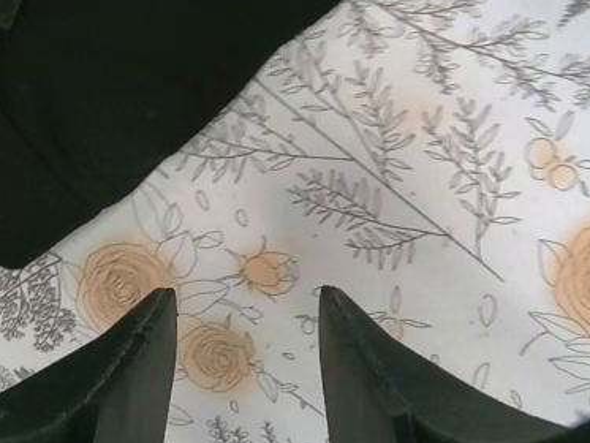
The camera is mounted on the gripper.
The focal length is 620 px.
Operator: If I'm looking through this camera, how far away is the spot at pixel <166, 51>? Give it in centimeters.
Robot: 20.8cm
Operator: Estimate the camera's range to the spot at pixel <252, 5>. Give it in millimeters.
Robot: 199mm
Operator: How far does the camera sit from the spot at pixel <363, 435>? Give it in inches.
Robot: 3.5in
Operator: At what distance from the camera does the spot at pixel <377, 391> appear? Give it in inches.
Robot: 3.4in
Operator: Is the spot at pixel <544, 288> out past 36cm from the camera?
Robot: No
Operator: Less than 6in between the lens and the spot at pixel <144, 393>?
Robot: Yes
